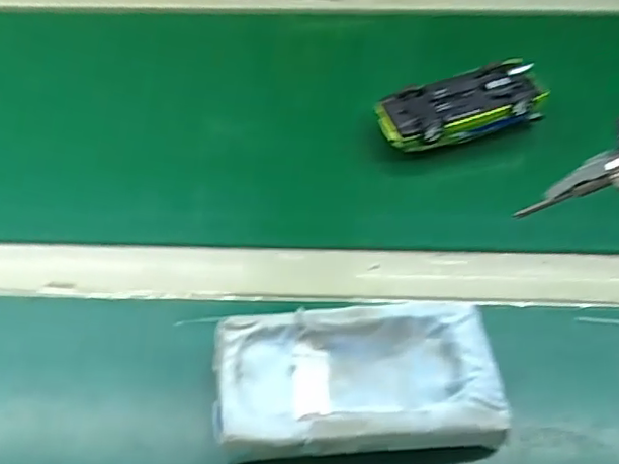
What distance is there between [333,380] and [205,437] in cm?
8.2

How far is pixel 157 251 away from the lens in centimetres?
44.4

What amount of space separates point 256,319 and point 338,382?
6.1 centimetres

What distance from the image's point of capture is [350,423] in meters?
0.331

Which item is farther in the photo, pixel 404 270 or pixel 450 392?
pixel 404 270

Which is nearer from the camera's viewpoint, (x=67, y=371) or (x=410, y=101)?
(x=67, y=371)

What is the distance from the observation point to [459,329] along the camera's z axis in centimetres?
36.4

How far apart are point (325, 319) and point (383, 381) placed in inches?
1.97

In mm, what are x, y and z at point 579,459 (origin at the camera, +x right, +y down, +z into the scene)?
(151, 127, 344)

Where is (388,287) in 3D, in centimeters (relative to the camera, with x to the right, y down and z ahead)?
(5.5, 3.8, 42.2)

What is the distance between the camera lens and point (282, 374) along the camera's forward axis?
35.5cm

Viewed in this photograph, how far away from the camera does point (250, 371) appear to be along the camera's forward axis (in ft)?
1.156

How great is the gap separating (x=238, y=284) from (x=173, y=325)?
52 mm

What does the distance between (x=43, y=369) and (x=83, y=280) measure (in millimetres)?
67

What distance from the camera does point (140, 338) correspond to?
1.295 ft

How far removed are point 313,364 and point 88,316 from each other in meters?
0.157

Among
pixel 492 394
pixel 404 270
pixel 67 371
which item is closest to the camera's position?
pixel 492 394

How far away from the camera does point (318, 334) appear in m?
0.367

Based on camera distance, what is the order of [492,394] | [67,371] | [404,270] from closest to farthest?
[492,394] < [67,371] < [404,270]

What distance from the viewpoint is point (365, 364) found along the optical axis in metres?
0.368

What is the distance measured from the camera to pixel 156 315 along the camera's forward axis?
404 millimetres

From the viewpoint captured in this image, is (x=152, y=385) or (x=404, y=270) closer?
(x=152, y=385)

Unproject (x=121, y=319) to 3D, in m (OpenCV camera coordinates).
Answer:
(-0.125, 0.058, 0.403)
